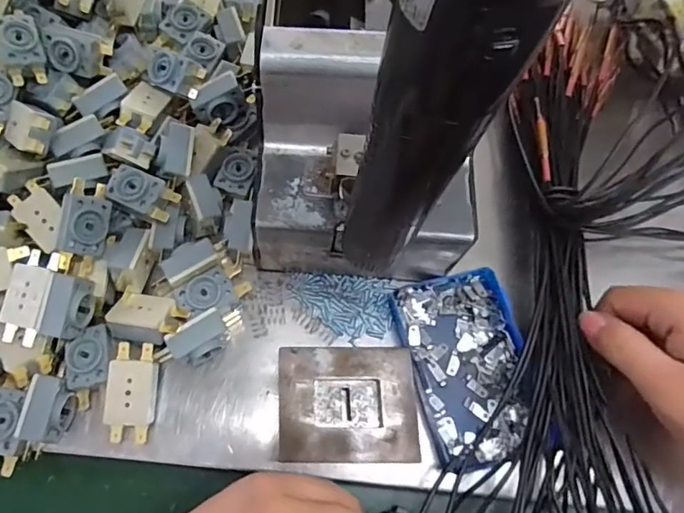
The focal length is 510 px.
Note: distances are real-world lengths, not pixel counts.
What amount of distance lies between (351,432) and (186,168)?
195 millimetres

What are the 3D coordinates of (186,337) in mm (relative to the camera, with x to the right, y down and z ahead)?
(-96, 50, 302)

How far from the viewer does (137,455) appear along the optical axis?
0.299 metres

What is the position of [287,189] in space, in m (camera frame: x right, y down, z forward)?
(-0.032, -0.038, 0.287)

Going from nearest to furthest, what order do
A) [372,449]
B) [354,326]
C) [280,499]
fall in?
[280,499] → [372,449] → [354,326]

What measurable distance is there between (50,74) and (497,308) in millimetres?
341

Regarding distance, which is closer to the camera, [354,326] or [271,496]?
[271,496]

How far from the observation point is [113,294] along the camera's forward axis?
12.53 inches

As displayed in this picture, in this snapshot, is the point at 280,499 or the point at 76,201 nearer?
the point at 280,499

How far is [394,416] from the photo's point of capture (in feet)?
0.985

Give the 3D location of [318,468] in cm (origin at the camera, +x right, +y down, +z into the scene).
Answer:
(-1.6, 12.9, 31.5)

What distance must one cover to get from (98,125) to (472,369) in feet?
0.978

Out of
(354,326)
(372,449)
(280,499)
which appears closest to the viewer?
(280,499)

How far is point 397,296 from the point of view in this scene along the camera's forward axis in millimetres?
344

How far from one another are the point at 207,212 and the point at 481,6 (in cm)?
25.4

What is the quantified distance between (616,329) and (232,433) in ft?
0.745

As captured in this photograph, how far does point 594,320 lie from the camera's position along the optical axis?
314 mm

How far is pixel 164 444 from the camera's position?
0.305 meters

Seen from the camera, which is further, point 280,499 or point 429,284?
point 429,284

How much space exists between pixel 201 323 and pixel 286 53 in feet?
0.544

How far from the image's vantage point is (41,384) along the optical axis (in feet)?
0.918

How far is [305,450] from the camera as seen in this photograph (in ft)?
0.948

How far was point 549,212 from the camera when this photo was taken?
0.346 m
